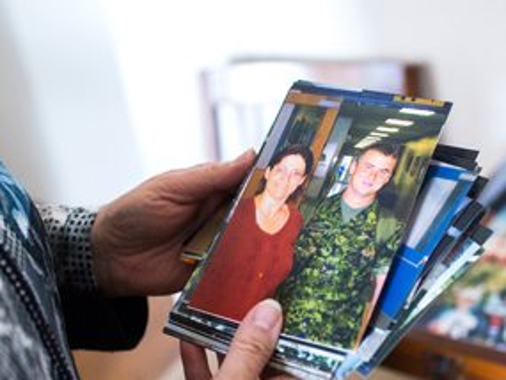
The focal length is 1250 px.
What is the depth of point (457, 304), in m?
0.837
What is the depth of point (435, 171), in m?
0.669
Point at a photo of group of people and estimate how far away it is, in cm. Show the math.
Location: (315, 222)
Opposite edges: (222, 343), (396, 98)
Size in pixels = √((396 − 222)² + (343 − 98)²) = 301 px
Actual size ≈ 16.3 cm
Distance from the camera = focal length × actual size / size in pixels = 1250 × 16.3 / 301 = 67.7 cm
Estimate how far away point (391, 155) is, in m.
0.671
